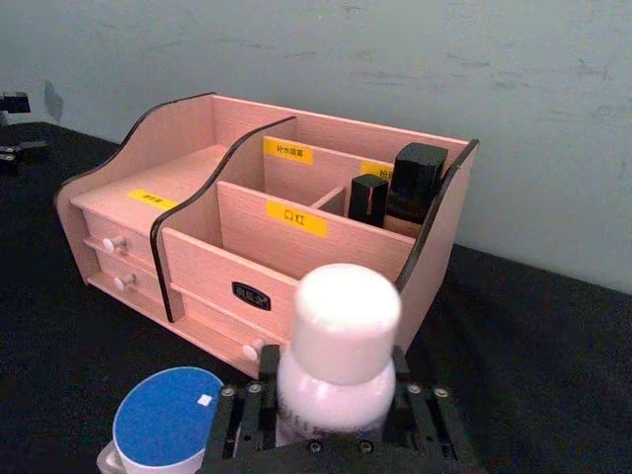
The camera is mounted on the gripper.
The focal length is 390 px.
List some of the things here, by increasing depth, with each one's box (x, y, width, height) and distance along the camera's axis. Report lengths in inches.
- black cosmetic bottle: [386, 142, 61, 83], 9.1 in
- pink wooden organizer: [55, 94, 423, 282], 11.9 in

